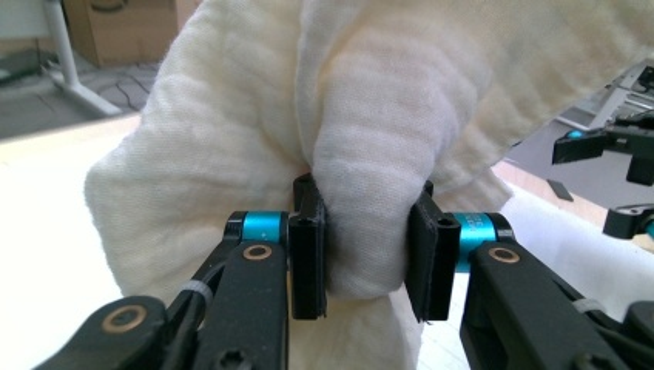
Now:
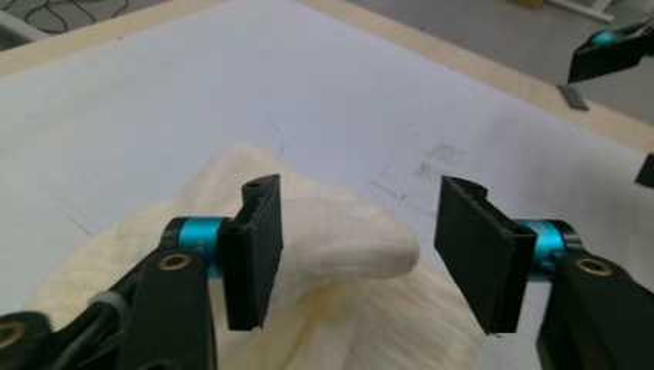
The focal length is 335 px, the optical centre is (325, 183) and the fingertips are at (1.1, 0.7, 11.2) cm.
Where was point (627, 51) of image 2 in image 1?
[592, 145]
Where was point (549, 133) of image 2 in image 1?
[538, 212]
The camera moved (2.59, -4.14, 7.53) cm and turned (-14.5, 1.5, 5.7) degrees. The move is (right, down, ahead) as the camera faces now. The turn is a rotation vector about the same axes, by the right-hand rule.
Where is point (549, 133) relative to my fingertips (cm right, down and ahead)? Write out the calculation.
Match in image 1: (538, 212)
Lens distortion: small
Without the rotation = (538, 212) rotated by (14.5, -1.5, -5.7) degrees = (527, 106)
Disparity in y = 106 - 133 = -27 px
Pixels from centre = 106 - 183 = -77 px
Depth = (focal length * move down - pixels from centre * move ahead) / disparity = (335 * (-4.14) - (-77) * 7.53) / (-27) = (-1386.9 - (-579.81)) / (-27) = -807.09 / (-27) = 29.9 cm
Right of the camera: about 20.2 cm
Down from the camera: about -4.6 cm
Offset = (right, down, depth) - fingertips = (20.2, -4.6, 29.9) - (1.1, 0.7, 11.2) = (19.1, -5.3, 18.7) cm
Between the fingers? no
